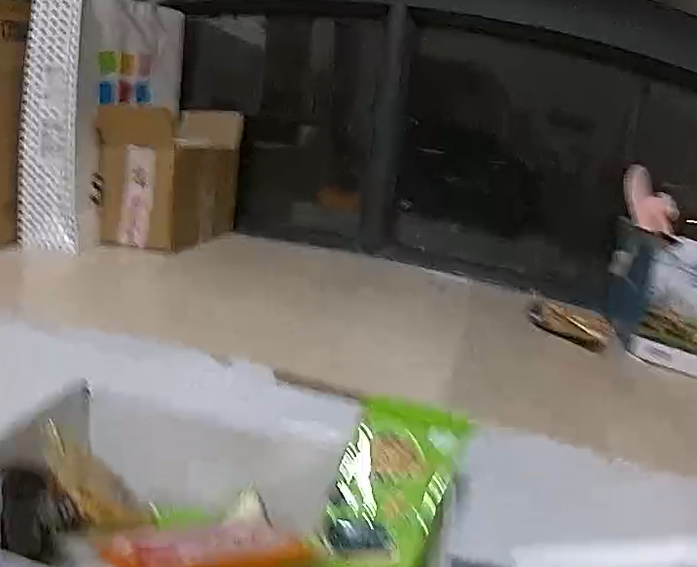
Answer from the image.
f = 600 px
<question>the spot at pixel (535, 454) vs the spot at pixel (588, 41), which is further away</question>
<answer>spot at pixel (588, 41)</answer>
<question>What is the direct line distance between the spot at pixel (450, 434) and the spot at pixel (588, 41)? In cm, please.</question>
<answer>74.4</answer>
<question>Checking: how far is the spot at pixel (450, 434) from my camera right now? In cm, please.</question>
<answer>37.6</answer>
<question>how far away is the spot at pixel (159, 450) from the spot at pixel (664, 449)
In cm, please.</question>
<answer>42.2</answer>
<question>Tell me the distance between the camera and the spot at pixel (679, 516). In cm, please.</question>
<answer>40.8</answer>
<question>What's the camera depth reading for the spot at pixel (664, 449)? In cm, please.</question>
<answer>45.2</answer>
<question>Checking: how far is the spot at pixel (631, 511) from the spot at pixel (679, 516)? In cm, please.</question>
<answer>4.5</answer>
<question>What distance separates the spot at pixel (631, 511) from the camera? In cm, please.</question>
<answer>41.8</answer>
